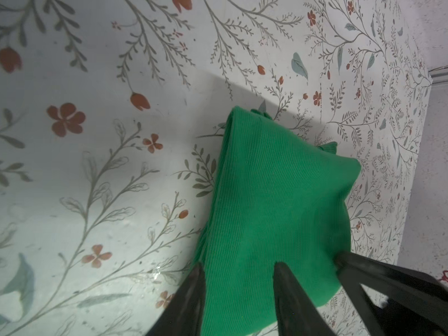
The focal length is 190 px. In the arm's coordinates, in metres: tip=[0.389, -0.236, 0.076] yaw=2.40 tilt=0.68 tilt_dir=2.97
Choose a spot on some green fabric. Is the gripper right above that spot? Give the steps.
Green fabric: pixel (279, 217)
Spot straight below the gripper: (206, 240)
Error right in the image: about 0.061 m
Error up in the image: about 0.004 m
Image right, in the arm's axes = (cos(yaw), sin(yaw)) = (cos(2.40), sin(2.40)) = (-0.737, 0.675)
Image up, in the arm's axes = (-sin(yaw), cos(yaw)) = (-0.675, -0.737)
Move = error right * image right + error up * image up = 0.061 * (-0.737, 0.675) + 0.004 * (-0.675, -0.737) = (-0.048, 0.038) m
New position = tip + move = (0.389, -0.236) + (-0.048, 0.038) = (0.341, -0.198) m
Length of the move = sqrt((-0.048)^2 + 0.038^2) = 0.061 m
Lined up (within 0.02 m)? 0.061 >= 0.02, so no
